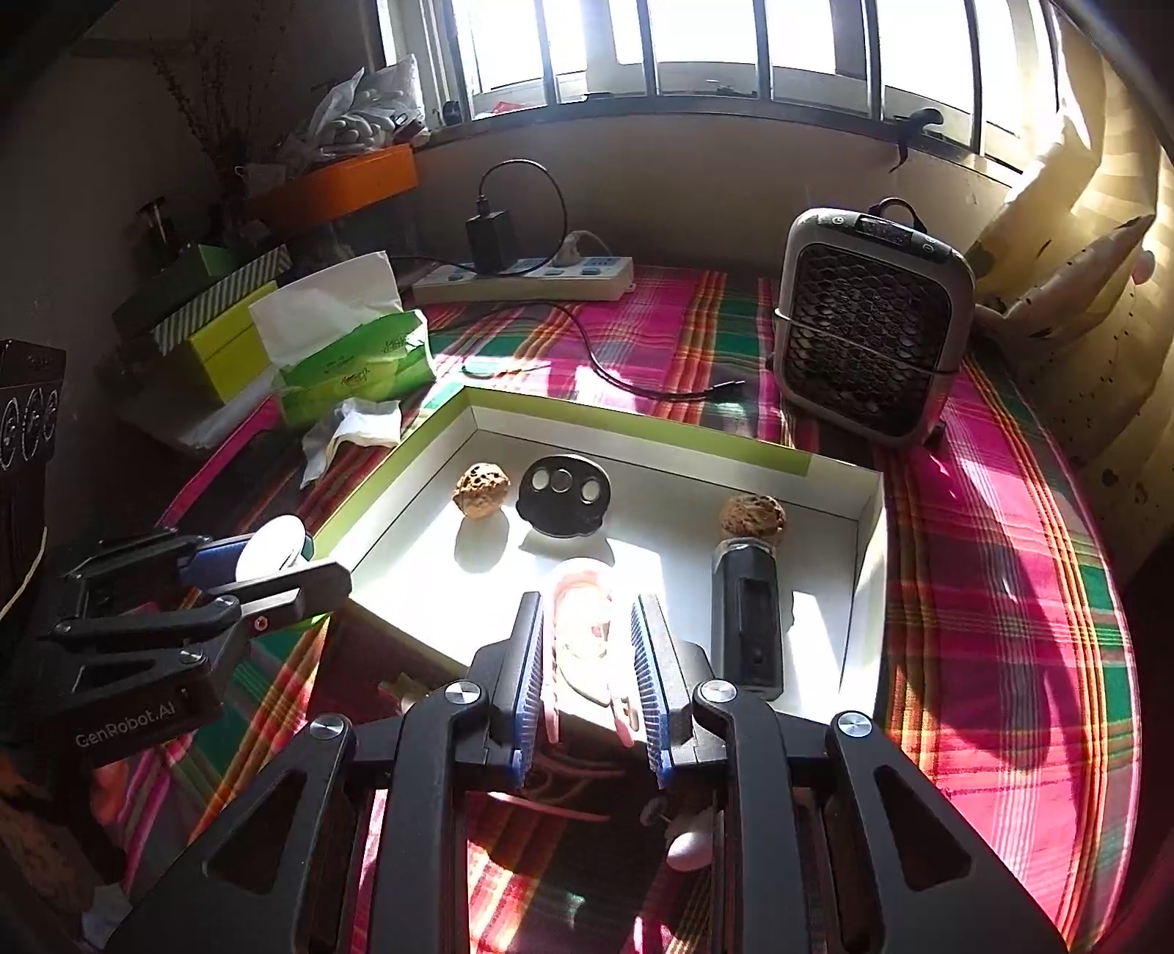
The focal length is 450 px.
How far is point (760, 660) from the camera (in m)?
0.145
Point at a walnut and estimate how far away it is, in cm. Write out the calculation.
Pixel: (483, 488)
Opposite edges: (459, 508), (504, 472)
Size in the image = √((504 − 459)² + (508 − 472)²) = 58 px
True size ≈ 2.9 cm
Depth = focal length × true size / size in the image = 450 × 2.9 / 58 = 22.5 cm
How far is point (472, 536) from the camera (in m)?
0.226
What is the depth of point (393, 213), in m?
0.560
